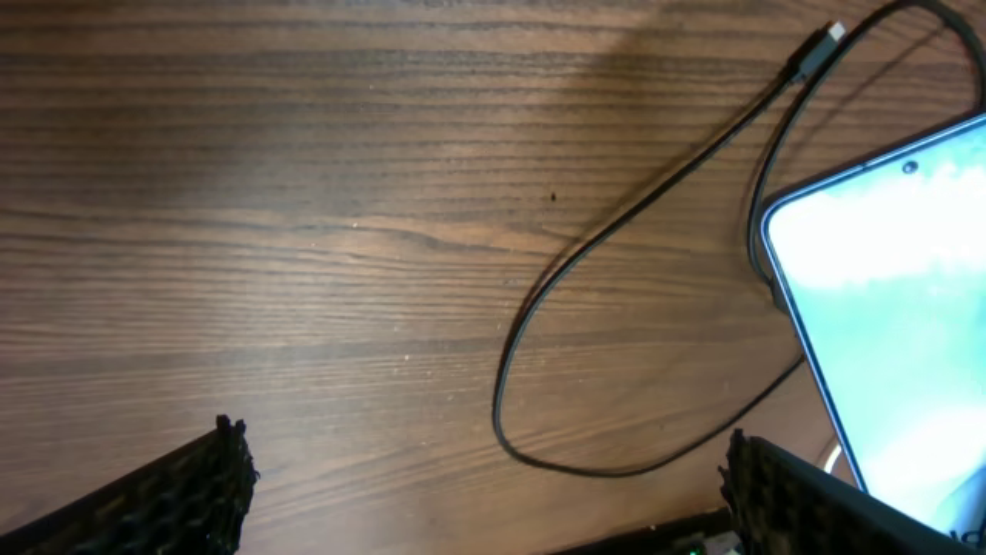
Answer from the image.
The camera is 7.7 in above the table.
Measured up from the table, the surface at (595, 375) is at 0.0 in.
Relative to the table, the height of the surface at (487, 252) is 0.0 in.
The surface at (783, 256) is 4.4 in above the table.
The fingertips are 5.6 in off the table.
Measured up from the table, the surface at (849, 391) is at 5.4 in.
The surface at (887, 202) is 4.7 in above the table.
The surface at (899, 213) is 4.8 in above the table.
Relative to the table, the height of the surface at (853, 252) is 4.8 in.
